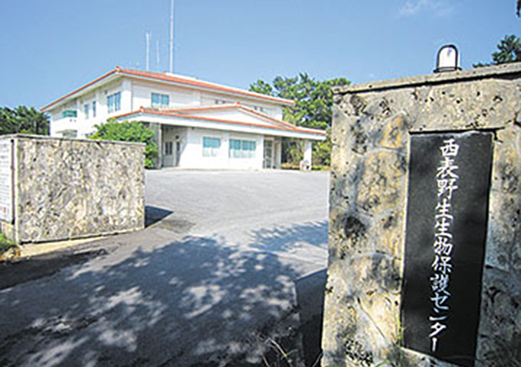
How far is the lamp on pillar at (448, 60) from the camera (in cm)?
215.4
